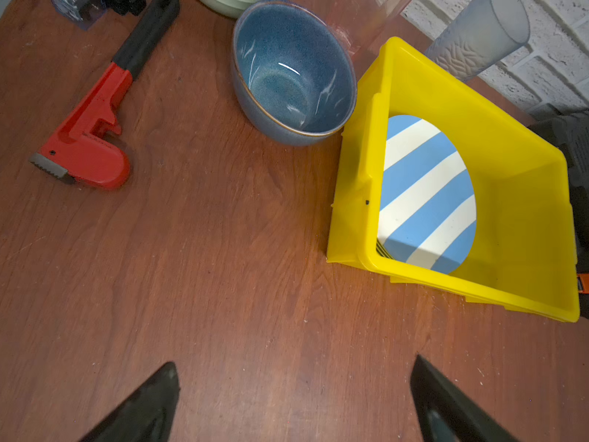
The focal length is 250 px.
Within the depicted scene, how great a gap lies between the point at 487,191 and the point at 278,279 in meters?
0.440

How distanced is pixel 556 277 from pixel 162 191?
54.2 centimetres

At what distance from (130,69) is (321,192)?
9.19 inches

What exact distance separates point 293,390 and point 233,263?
14.6cm

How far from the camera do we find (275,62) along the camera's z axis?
31.2cm

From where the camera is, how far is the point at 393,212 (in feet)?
0.982

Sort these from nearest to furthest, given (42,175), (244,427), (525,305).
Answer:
(42,175), (244,427), (525,305)

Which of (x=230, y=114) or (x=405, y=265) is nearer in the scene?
(x=405, y=265)

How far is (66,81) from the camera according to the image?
0.776ft

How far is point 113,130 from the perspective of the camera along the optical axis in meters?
0.235

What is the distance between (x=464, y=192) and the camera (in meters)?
0.363

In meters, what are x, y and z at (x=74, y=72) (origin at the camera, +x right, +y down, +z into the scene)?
(-0.208, -0.131, 0.240)

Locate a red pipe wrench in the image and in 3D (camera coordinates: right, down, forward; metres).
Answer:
(90, 141), at (-0.176, -0.064, 0.216)

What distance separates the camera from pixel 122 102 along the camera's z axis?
25.1cm

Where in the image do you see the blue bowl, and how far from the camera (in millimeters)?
[293, 76], 325 millimeters

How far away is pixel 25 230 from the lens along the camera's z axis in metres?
0.207

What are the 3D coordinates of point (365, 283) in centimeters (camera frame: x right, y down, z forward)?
(9.5, 7.8, 32.8)

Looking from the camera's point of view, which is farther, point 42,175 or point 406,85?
point 406,85

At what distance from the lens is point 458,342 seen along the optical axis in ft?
1.234
